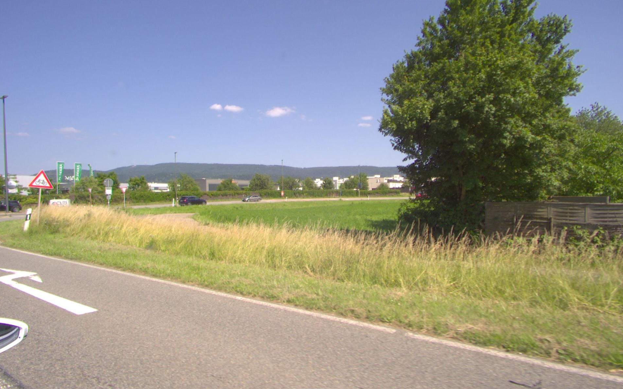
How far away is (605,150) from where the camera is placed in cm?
1575

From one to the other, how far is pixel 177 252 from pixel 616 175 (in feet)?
64.5

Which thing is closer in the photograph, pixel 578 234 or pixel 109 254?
pixel 109 254

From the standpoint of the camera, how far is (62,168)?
72.7m

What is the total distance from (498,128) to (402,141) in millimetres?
3206

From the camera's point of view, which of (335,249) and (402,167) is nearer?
(335,249)

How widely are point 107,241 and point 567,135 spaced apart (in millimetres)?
15885

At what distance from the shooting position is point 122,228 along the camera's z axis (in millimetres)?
11695

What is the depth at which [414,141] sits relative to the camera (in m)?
10.6

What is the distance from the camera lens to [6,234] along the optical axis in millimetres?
12139

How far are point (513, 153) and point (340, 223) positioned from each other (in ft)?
46.0

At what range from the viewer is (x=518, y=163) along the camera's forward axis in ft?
33.6

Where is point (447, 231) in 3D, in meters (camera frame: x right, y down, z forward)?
(5.36, 1.41, 12.57)

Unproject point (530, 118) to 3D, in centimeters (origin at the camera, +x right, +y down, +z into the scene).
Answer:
(694, -231, 1021)

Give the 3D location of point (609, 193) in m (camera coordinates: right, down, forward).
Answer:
(13.56, -0.05, 14.59)

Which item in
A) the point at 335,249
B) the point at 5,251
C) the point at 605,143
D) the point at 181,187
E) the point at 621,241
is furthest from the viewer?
the point at 181,187

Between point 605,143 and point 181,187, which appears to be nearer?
point 605,143

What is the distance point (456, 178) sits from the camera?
1147 centimetres

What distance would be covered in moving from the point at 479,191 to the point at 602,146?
9.77m

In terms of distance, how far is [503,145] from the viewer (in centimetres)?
964

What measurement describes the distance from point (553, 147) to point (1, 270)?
14486 millimetres

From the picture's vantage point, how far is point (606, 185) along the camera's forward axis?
51.7 feet

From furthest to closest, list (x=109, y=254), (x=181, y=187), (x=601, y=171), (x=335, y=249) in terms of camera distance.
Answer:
(x=181, y=187), (x=601, y=171), (x=109, y=254), (x=335, y=249)
